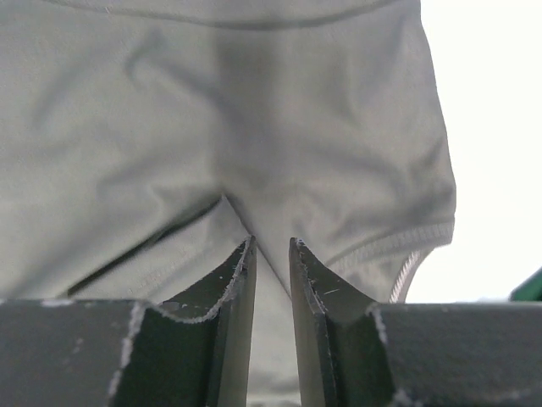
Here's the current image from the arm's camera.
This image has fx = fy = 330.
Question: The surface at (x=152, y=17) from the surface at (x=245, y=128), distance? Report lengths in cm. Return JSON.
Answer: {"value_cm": 6.0}

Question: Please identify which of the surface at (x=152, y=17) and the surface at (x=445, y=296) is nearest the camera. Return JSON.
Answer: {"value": "surface at (x=152, y=17)"}

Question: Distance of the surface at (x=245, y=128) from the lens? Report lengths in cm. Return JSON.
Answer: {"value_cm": 15.6}

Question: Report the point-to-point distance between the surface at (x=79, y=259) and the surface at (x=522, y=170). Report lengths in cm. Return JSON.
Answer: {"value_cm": 24.1}

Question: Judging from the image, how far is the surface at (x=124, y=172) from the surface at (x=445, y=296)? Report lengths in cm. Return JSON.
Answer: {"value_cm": 20.0}

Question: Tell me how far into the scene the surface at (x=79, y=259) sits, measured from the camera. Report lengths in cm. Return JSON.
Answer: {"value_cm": 17.3}

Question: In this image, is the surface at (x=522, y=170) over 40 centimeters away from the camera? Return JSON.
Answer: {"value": false}

